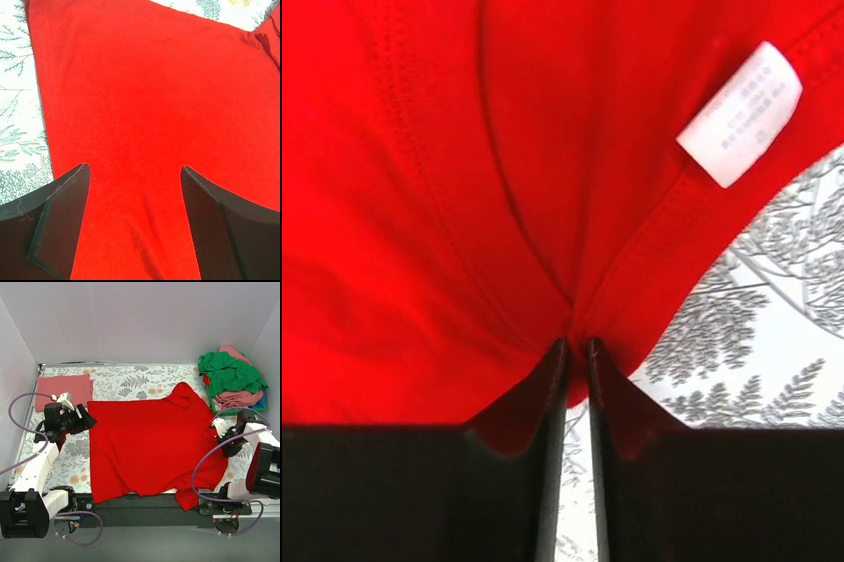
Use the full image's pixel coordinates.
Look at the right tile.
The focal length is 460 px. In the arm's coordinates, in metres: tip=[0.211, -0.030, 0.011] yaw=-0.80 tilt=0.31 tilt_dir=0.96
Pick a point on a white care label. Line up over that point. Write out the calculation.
White care label: pixel (741, 115)
Going straight down, the gripper lands at: (576, 345)
Error right in the image: about 0.038 m
Error up in the image: about 0.073 m
Image right, in the arm's axes = (cos(yaw), sin(yaw)) = (cos(-0.80), sin(-0.80)) = (0.697, -0.717)
Image up, in the arm's axes = (-sin(yaw), cos(yaw)) = (0.717, 0.697)
Move = error right * image right + error up * image up = 0.038 * (0.697, -0.717) + 0.073 * (0.717, 0.697) = (0.079, 0.024) m
Goal = tip + move = (0.211, -0.030) + (0.079, 0.024) = (0.290, -0.006) m
Distance to move = sqrt(0.079^2 + 0.024^2) = 0.083 m
Already lined up (within 0.02 m)? 0.083 >= 0.02, so no
